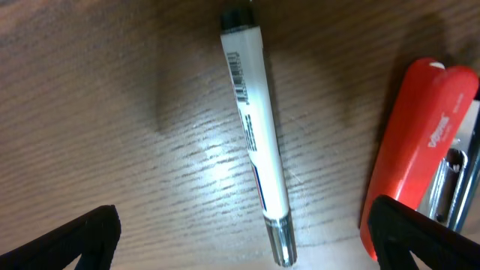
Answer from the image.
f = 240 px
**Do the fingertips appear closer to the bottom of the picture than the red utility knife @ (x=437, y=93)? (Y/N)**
Y

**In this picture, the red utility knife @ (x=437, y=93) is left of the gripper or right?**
right

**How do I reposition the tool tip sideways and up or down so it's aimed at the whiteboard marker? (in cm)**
right 0.2 centimetres / up 6.4 centimetres

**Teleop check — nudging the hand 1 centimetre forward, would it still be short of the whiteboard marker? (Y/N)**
Y

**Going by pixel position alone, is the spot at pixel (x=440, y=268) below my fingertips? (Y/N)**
Y

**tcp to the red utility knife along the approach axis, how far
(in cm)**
1.5 centimetres

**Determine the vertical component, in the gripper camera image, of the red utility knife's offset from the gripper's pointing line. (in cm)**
up 4.8 centimetres

